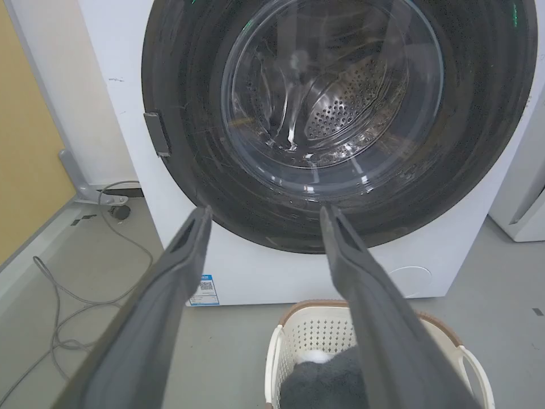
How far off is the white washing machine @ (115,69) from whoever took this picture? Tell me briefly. About 350 mm.
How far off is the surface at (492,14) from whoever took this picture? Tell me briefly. About 290 mm.
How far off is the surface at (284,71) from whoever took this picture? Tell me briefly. About 392 mm.
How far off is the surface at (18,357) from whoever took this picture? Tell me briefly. About 603 mm.
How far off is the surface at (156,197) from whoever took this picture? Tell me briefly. About 470 mm.
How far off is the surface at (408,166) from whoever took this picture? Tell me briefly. About 426 mm.
